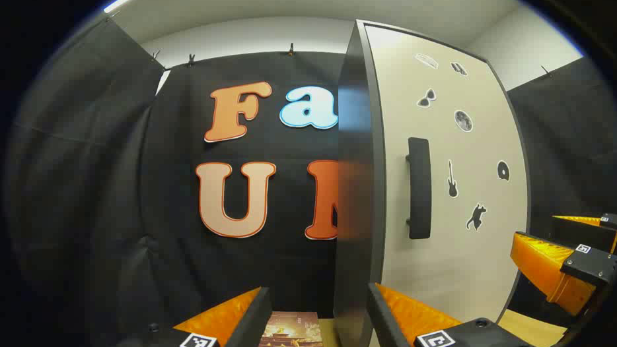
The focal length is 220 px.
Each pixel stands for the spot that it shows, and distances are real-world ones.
### The spot at [442, 133] from the spot at [304, 334], distance?
598 millimeters

### The spot at [398, 117] from the spot at [240, 71], distance?
864 millimeters

### The spot at [471, 199] from the spot at [382, 96], distance?
231 millimeters

### Can you tell me which is farther away, the spot at [304, 334] or the spot at [471, 199]?
the spot at [304, 334]

### Depth estimate for the spot at [240, 71], please.
862 millimeters

